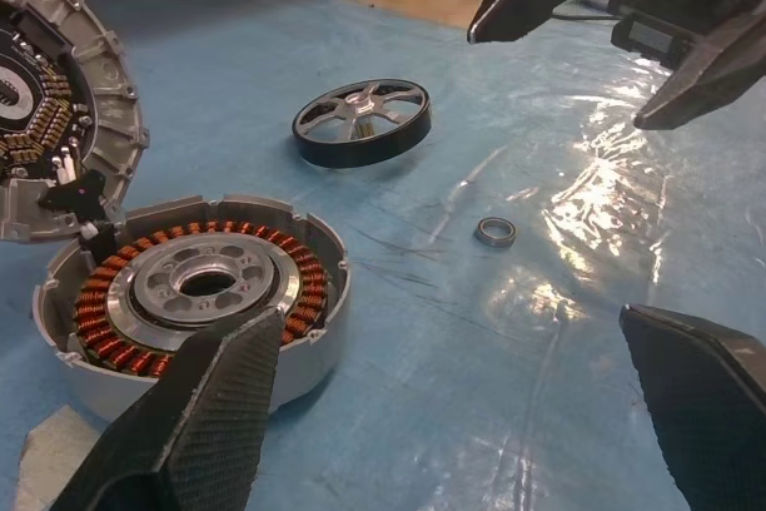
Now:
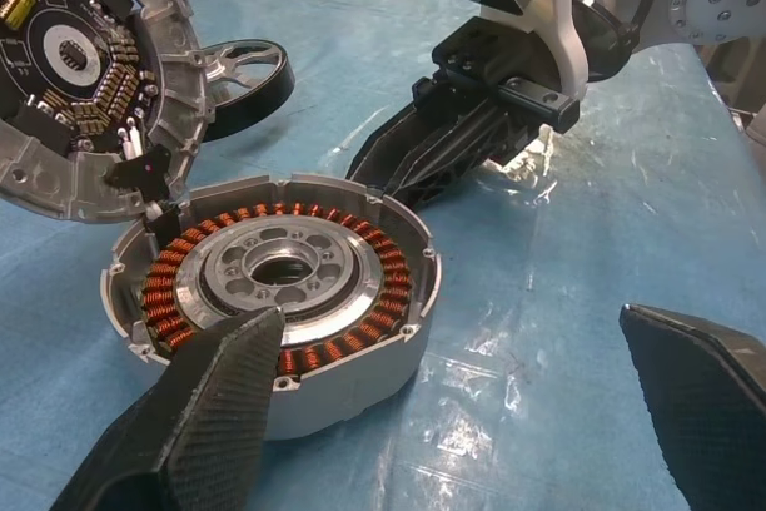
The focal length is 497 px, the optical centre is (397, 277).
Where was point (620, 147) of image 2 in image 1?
[733, 203]
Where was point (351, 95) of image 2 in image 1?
[473, 134]
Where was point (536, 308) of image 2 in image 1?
hidden
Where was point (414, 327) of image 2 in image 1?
moved
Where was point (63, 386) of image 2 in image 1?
hidden
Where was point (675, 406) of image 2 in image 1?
on the gripper
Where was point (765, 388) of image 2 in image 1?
on the gripper
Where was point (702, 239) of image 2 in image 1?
out of view
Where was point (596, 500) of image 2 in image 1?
out of view
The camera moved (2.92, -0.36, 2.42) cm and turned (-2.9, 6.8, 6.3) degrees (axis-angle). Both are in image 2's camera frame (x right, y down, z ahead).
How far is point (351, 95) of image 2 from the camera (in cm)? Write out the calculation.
Same point in image 1: (473, 134)
Lens distortion: small
With the camera's turn undone = (473, 134) rotated by (2.9, -6.8, -6.3) degrees = (397, 103)
Shift in x = 397 - 351 = 46 px
Pixels from centre = 397 - 397 = 0 px
Depth = (focal length * move right - pixels from centre * move ahead) / shift = (497 * 2.92 - 0 * 2.42) / 46 = (1451.24 - 0) / 46 = 1451.24 / 46 = 31.5 cm
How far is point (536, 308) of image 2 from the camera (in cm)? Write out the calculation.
Same point in image 1: hidden, so can't triangulate
Depth: about 19.0 cm
